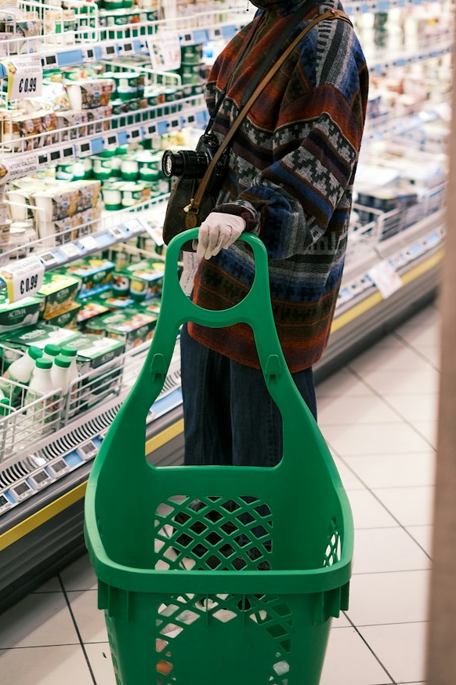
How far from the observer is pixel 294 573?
205 cm

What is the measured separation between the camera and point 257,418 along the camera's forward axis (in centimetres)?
252

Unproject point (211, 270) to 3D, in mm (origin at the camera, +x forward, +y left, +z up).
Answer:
(2444, 38, 162)

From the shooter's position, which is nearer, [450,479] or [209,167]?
[450,479]

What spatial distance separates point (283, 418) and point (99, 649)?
2.97 feet

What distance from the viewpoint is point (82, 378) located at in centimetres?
331

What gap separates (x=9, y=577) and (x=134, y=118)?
1.51 meters

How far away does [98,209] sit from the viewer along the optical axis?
3.55m

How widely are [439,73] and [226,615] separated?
3.94 metres

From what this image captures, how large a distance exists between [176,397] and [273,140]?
1.46 m

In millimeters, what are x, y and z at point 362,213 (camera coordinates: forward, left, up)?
(5137, -635, 611)

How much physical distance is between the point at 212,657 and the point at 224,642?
0.14ft

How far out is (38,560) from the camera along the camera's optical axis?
3000 mm

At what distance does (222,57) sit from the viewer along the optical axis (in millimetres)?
2542

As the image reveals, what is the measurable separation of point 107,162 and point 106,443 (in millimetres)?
1677

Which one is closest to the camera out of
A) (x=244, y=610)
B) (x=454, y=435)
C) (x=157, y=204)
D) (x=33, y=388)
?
(x=454, y=435)

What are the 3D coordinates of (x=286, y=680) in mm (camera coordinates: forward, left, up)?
(2194, -114, -656)

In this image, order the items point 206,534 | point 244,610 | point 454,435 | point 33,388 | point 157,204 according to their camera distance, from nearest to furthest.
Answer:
point 454,435
point 244,610
point 206,534
point 33,388
point 157,204

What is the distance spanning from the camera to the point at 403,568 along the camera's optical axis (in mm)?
3255

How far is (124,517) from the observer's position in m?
2.43

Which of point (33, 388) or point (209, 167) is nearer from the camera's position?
point (209, 167)

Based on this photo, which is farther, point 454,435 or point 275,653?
point 275,653

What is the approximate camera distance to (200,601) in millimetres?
2161
